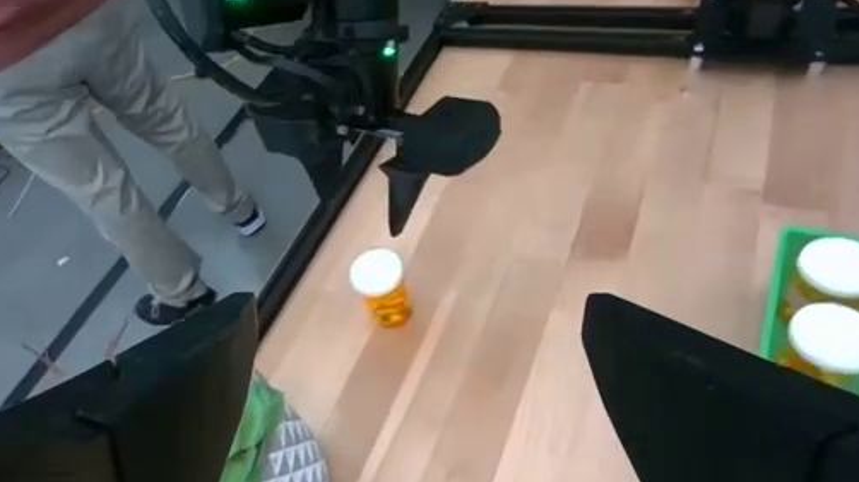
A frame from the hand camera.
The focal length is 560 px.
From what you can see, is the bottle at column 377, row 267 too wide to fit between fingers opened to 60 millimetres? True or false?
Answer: false
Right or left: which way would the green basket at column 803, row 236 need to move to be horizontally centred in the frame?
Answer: left
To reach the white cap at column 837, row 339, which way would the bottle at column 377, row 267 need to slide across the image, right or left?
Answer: right
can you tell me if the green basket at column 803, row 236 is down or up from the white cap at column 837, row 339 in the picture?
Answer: up
